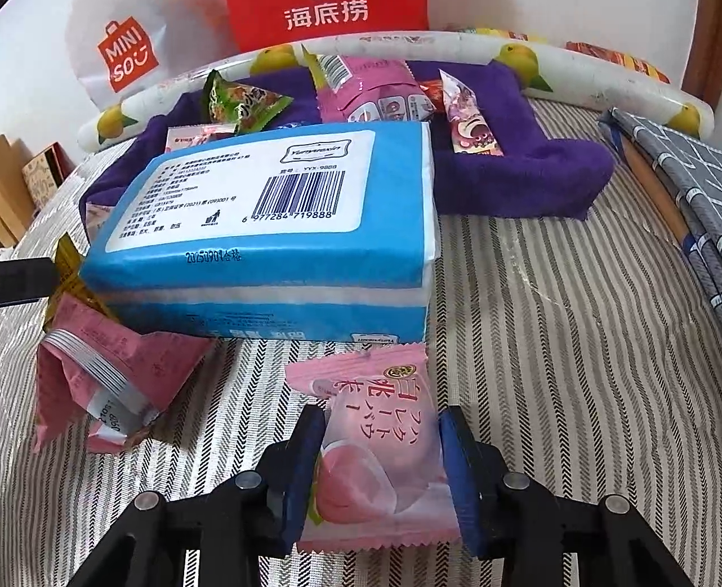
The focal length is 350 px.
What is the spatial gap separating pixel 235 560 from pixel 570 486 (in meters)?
0.117

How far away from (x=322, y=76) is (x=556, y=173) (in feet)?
0.496

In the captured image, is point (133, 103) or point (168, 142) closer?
point (168, 142)

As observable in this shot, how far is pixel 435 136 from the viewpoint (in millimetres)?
231

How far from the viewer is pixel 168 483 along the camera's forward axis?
114mm

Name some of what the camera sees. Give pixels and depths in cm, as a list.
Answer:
- pink peach mochi packet [375, 450]: 9.7 cm
- blue tissue pack [262, 214]: 11.4 cm

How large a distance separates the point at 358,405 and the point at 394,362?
22 mm

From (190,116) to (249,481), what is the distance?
1.216 feet

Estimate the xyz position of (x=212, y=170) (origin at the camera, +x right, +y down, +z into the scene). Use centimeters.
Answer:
(-6.6, -5.6, 13.8)

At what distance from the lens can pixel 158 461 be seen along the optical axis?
12.1cm

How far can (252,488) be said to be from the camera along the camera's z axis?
0.229 ft

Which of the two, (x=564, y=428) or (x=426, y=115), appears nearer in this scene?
(x=564, y=428)

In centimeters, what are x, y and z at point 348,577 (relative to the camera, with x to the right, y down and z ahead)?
(-0.6, 9.6, 8.9)

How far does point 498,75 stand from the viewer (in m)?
0.254

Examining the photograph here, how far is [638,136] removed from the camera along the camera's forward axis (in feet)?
0.631

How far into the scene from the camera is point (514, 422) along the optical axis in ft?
0.385

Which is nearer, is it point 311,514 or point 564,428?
point 311,514

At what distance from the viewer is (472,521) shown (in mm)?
63
